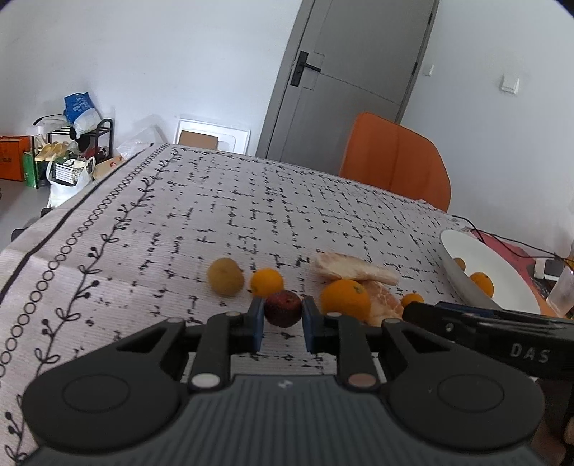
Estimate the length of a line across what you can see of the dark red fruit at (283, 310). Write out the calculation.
Real size: about 2.1 cm
Edge pixels: (283, 289), (283, 328)
Size in the image = 328 - 289 = 39 px
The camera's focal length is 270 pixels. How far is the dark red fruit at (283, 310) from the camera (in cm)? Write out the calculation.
Distance from the camera = focal length * real size / size in the image = 270 * 2.1 / 39 = 14.5 cm
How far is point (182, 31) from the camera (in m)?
1.130
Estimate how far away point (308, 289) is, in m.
0.223
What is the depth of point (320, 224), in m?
0.315
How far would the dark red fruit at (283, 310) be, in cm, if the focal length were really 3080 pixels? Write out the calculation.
Distance from the camera = focal length * real size / size in the image = 3080 * 2.1 / 39 = 165.8 cm
